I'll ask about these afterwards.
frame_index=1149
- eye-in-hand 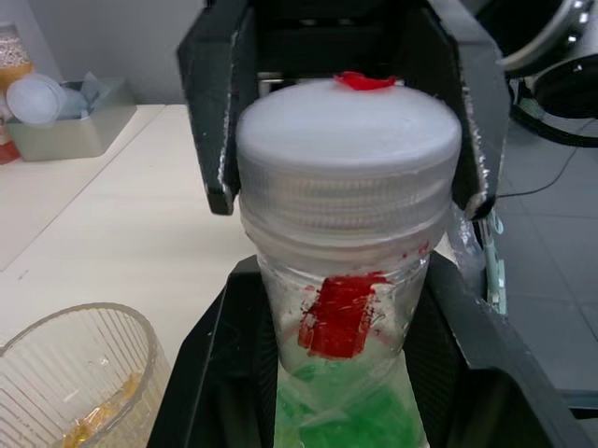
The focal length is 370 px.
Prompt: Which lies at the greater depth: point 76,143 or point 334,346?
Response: point 76,143

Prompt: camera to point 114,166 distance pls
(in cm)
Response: about 47.4 cm

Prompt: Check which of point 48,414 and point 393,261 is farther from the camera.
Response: point 48,414

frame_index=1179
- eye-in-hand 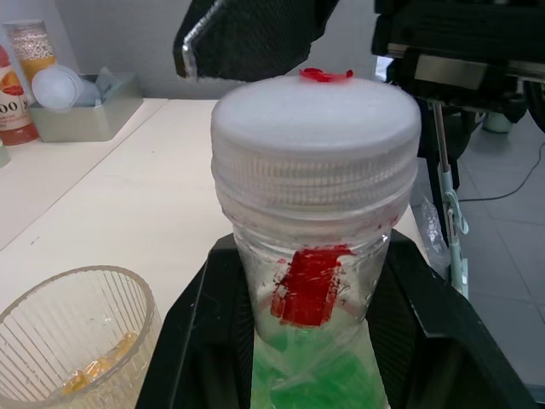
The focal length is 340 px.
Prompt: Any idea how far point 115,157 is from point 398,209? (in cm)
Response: about 47.9 cm

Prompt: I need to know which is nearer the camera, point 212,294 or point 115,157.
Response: point 212,294

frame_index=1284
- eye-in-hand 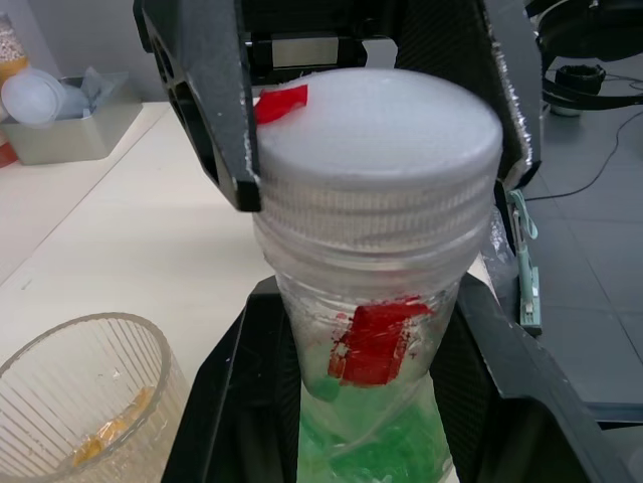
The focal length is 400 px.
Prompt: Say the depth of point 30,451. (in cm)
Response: about 16.2 cm

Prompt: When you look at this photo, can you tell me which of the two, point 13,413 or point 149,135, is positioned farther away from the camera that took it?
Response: point 149,135

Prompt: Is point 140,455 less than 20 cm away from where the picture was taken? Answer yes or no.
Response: yes

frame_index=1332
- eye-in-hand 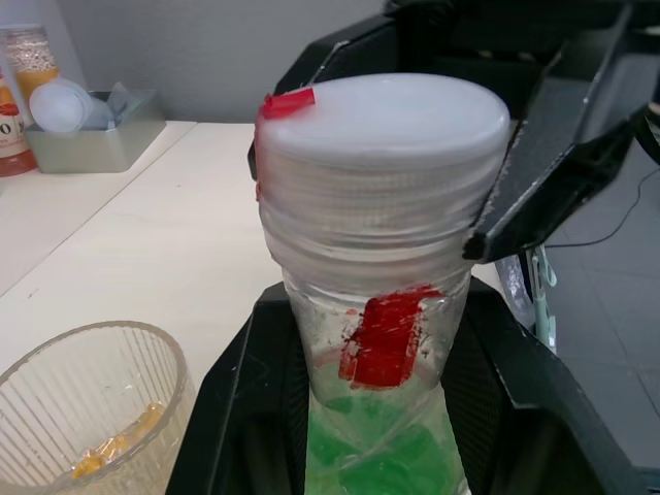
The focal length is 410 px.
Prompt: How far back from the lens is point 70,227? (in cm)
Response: about 40.2 cm

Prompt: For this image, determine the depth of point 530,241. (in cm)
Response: about 6.0 cm

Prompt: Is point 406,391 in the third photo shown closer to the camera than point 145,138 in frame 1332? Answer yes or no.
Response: yes

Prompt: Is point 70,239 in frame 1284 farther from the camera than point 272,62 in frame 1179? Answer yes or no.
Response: yes

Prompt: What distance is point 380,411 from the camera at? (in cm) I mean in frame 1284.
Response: about 7.7 cm

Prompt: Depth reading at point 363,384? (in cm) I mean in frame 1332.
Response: about 6.7 cm

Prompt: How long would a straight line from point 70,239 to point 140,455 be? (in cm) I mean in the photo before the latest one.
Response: about 29.8 cm

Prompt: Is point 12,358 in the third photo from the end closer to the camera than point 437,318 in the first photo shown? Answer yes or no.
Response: no

